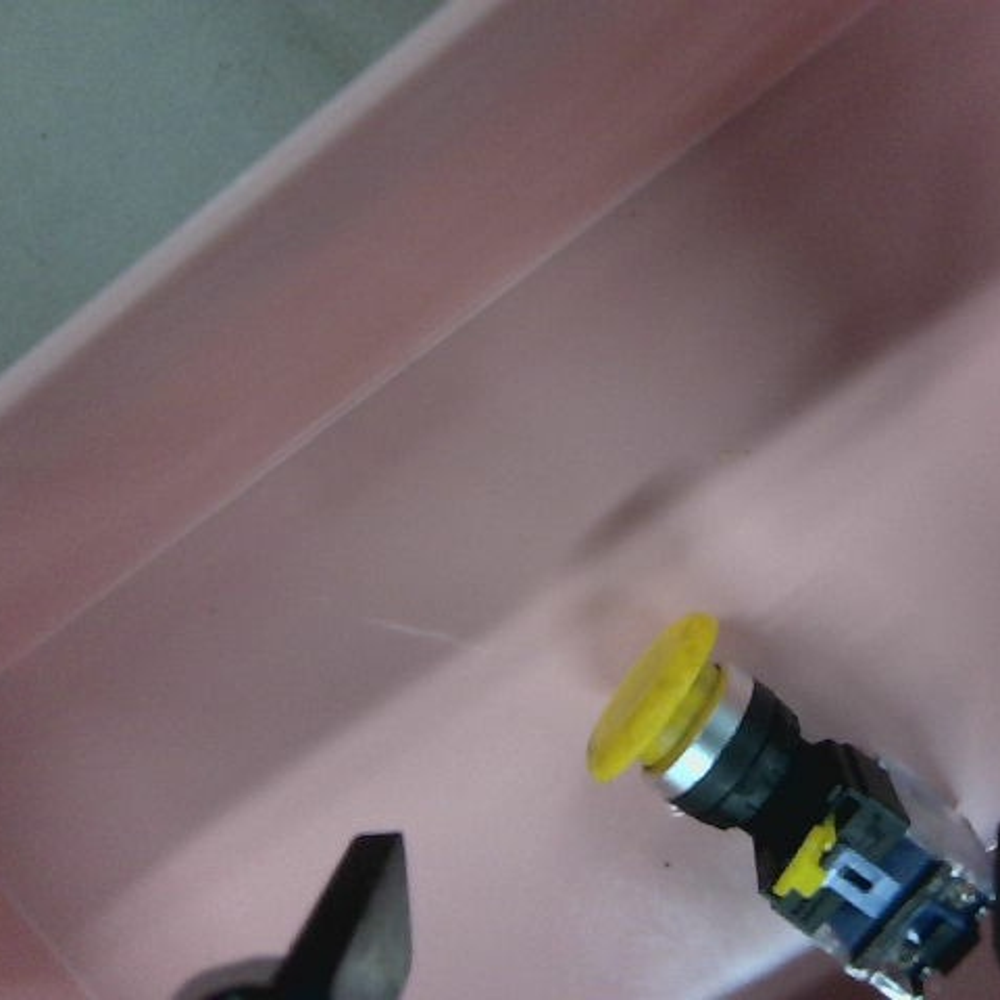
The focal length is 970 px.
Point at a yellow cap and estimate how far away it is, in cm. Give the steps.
Location: (671, 688)
Endpoints: (613, 778), (716, 624)
Span in pixels = √((716 − 613)² + (778 − 624)²) = 185 px
Actual span ≈ 3.5 cm
Depth = focal length × actual span / span in pixels = 970 × 3.5 / 185 = 18.4 cm
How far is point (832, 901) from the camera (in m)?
0.176
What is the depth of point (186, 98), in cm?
20.4
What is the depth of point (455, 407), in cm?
20.7
